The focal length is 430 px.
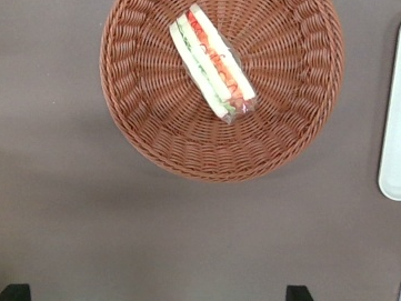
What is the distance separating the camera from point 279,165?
555 millimetres

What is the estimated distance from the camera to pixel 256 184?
62.3 centimetres

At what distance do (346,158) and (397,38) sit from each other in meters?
0.171

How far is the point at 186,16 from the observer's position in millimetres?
516

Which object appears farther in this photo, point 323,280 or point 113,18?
point 323,280

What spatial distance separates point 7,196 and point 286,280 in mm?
443

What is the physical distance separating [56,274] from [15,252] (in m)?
0.072

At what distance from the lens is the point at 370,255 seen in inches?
25.94

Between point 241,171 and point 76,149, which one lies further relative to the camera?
point 76,149

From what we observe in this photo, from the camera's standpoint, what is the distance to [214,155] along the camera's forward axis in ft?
1.916

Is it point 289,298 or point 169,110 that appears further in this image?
point 169,110

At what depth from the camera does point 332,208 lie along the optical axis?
2.081ft

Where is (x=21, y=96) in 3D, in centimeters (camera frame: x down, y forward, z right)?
(-7.4, 58.5, -24.5)

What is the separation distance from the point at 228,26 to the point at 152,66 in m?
0.110

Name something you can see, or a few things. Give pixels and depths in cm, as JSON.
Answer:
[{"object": "sandwich", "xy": [213, 62], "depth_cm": 47.8}, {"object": "round reddish-brown basket", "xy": [146, 92], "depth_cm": 57.1}]

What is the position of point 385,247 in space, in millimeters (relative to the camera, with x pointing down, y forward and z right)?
(147, 654, 281)

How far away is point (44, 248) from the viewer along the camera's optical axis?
0.657 meters

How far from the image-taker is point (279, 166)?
0.555 m
